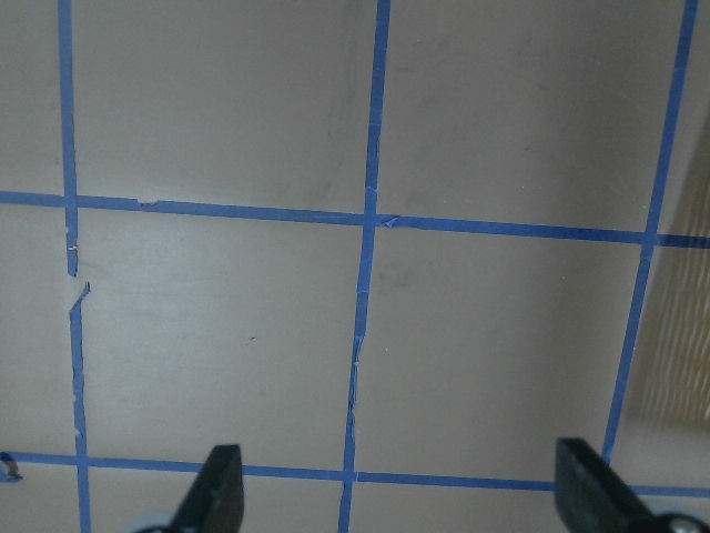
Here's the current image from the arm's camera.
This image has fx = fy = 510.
Operator: Let me know the depth of the spot at pixel (478, 290).
Robot: 443 mm
Operator: Camera-to-spot at pixel (181, 438) range?
Robot: 469 mm
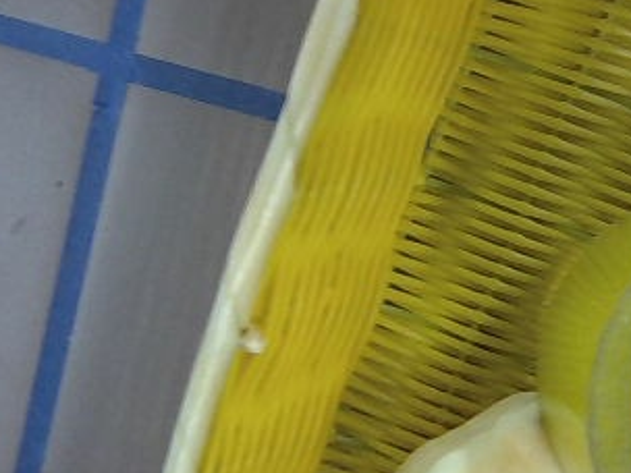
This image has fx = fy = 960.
Operator: Let me know the depth of the spot at pixel (77, 185).
Robot: 335 mm
Operator: Camera-to-spot at pixel (349, 158) range?
Robot: 269 mm
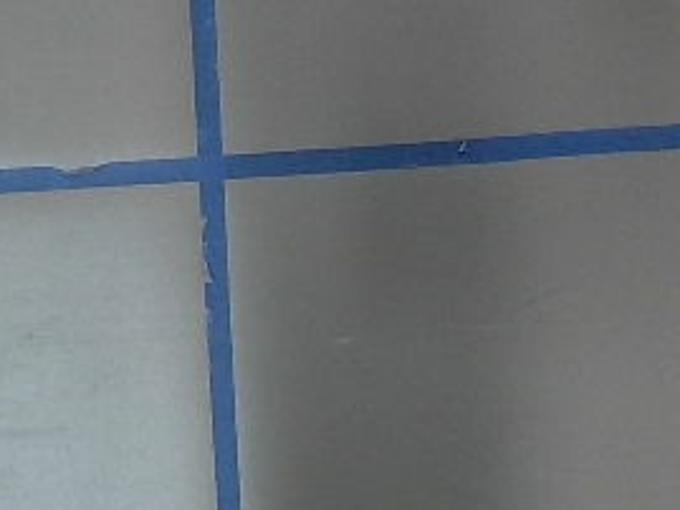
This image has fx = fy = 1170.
Operator: Let me know the depth of the spot at pixel (436, 1).
Robot: 481 mm
Operator: Camera-to-spot at pixel (572, 180) range?
Robot: 492 mm
